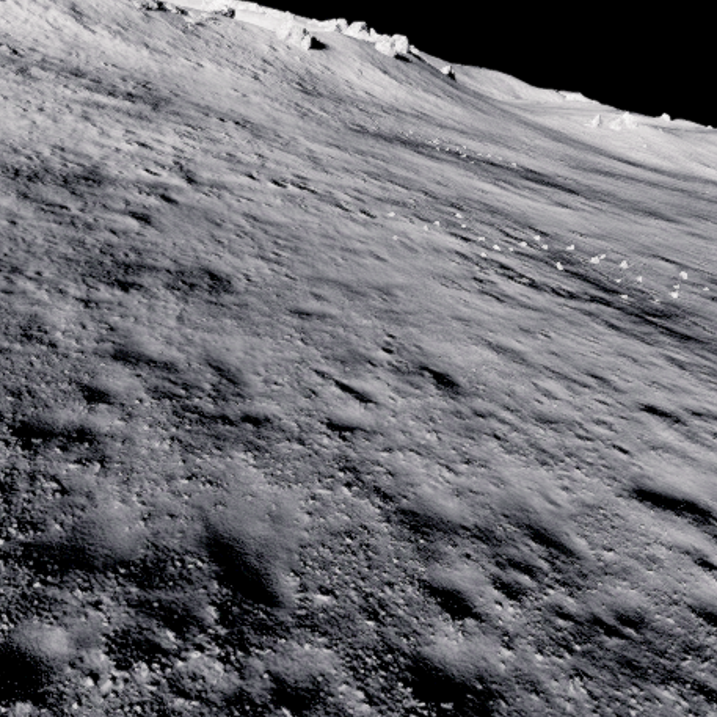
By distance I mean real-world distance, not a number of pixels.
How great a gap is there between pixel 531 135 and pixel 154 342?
210 feet

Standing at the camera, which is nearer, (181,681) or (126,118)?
(181,681)

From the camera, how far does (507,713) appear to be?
15.6 feet

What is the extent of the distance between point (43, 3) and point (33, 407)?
51624 millimetres

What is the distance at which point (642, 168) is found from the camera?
2483 inches

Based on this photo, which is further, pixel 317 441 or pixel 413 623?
pixel 317 441

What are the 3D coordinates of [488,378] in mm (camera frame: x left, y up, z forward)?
(-2795, -428, 10468)

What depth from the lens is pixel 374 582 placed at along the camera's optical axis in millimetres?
5797

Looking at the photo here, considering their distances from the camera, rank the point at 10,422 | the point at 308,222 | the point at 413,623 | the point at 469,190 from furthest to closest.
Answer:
the point at 469,190, the point at 308,222, the point at 10,422, the point at 413,623

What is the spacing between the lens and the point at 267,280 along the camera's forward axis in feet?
41.9

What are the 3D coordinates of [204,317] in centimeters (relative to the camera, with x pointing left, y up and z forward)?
(309, 84, 1057)

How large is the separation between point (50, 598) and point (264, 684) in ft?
7.24

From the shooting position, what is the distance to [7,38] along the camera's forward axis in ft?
114

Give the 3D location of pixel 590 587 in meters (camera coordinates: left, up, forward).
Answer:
(-3.02, -2.97, 6.27)

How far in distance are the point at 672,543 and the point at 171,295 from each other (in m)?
10.4

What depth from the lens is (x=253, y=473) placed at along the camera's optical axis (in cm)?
700

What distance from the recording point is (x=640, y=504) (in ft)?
25.7

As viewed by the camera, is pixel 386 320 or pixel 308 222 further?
pixel 308 222

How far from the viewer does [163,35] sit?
4740 cm

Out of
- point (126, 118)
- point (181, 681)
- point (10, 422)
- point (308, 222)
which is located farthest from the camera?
point (126, 118)

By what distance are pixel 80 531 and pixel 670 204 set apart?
46.6 metres

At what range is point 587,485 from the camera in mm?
8008

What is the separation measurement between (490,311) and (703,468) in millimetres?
6414
